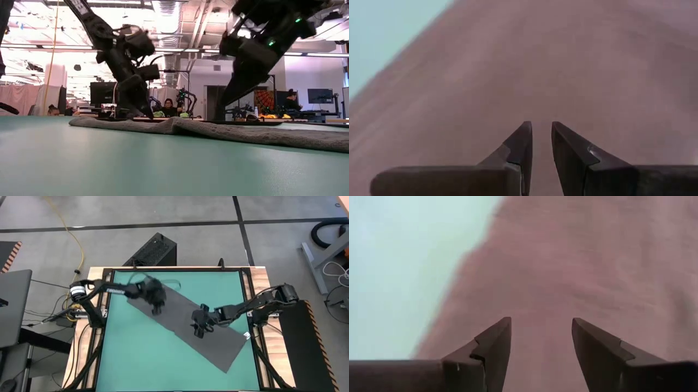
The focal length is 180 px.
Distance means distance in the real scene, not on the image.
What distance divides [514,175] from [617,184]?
0.025 meters

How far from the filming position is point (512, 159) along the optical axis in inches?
2.45

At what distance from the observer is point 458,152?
0.163m

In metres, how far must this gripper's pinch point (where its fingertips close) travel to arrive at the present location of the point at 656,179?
0.076

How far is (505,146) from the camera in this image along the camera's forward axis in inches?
2.87

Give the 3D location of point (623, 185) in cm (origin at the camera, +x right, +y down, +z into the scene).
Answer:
(2.2, 1.9, 3.9)

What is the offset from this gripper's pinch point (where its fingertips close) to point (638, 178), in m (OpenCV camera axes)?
(0.013, -0.003, -0.074)

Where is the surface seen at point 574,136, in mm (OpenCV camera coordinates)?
(23, 17, 83)

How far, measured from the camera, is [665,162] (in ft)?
0.476

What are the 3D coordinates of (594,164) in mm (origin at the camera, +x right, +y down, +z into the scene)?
(23, 21, 58)

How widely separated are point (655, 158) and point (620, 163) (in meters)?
0.121

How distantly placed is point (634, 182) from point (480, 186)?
32 mm

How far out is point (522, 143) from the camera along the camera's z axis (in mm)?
76

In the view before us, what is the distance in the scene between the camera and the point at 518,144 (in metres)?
0.074

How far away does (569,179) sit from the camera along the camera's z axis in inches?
2.94

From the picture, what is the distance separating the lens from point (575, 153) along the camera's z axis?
2.64 inches

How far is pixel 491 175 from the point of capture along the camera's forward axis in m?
0.035

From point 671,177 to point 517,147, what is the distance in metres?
0.049
